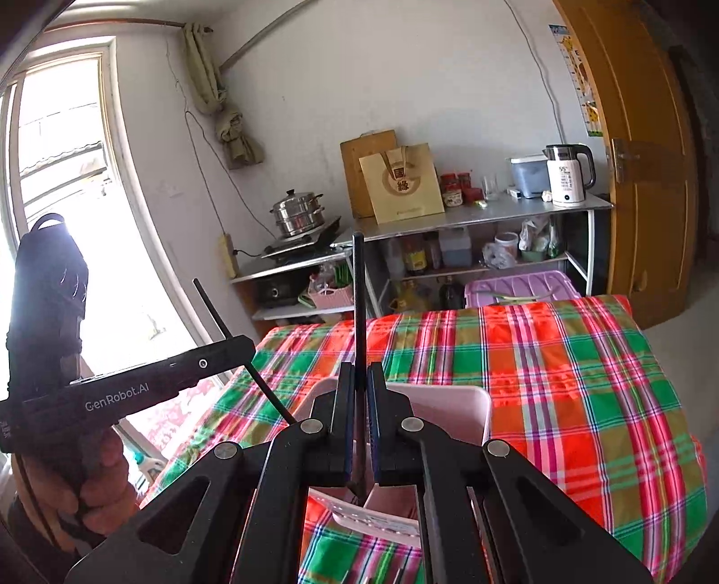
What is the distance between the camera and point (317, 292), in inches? 50.4
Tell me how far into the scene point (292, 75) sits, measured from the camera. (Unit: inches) 45.6
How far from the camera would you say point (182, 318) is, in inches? 46.7
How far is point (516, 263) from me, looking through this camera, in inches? 46.8
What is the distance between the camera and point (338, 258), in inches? 44.6
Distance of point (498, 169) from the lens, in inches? 45.0
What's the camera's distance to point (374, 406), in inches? 3.5
